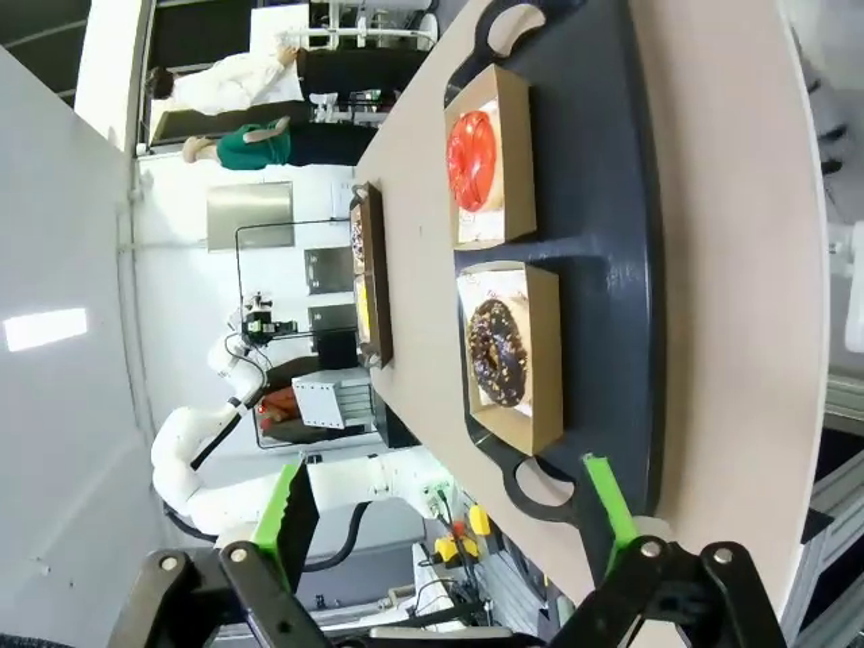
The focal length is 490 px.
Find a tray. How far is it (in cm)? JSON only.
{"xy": [598, 236], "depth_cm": 30.6}
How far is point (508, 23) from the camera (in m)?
0.360
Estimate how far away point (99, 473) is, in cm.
285.0
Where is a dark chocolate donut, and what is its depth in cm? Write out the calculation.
Location: (500, 357)
Edge pixels: (481, 304), (515, 406)
Span in pixels = √((515 - 481)² + (406 - 304)²) = 108 px
Actual span ≈ 9.4 cm
Depth = focal length · actual span / span in pixels = 490 · 9.4 / 108 = 42.6 cm
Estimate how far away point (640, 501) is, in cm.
28.5
